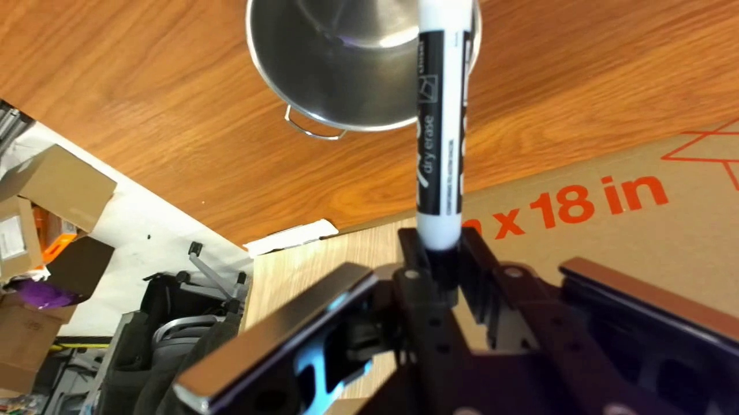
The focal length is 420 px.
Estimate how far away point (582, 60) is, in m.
0.243
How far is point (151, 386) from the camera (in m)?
1.595
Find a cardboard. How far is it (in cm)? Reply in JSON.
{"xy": [55, 180], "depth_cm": 123.0}
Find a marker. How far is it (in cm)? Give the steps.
Pixel: (445, 221)
Opposite edges: (417, 124), (465, 125)
Apparent size = sqrt((465 - 417)^2 + (125 - 124)^2) = 48 px
True size ≈ 1.7 cm
Depth = focal length * true size / apparent size = 420 * 1.7 / 48 = 14.9 cm
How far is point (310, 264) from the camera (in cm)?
42.6
